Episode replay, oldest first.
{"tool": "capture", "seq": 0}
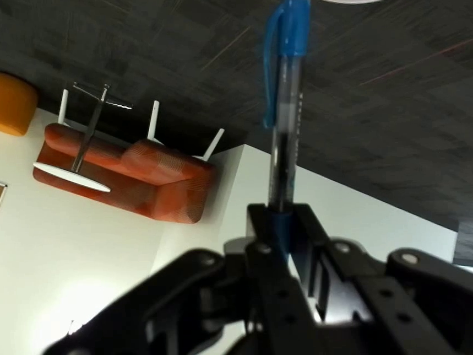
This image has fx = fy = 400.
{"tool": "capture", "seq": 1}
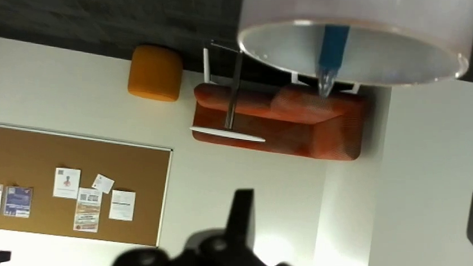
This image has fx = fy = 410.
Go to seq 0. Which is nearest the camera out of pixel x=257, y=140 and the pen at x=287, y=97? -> the pen at x=287, y=97
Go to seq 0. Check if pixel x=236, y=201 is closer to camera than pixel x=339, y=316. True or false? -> false
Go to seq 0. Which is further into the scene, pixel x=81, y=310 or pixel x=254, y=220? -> pixel x=81, y=310
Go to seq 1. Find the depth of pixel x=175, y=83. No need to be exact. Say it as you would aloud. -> four hundred twenty-nine centimetres
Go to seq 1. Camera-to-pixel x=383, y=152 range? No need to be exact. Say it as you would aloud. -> two hundred ninety-six centimetres
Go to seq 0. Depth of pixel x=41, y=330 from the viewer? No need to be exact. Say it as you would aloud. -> four hundred nine centimetres
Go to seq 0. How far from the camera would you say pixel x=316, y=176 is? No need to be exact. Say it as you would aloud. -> three hundred forty-eight centimetres
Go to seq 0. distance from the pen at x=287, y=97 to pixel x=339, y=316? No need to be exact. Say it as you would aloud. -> eight centimetres
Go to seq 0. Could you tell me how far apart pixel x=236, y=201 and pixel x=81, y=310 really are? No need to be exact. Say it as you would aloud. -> two hundred thirty-four centimetres
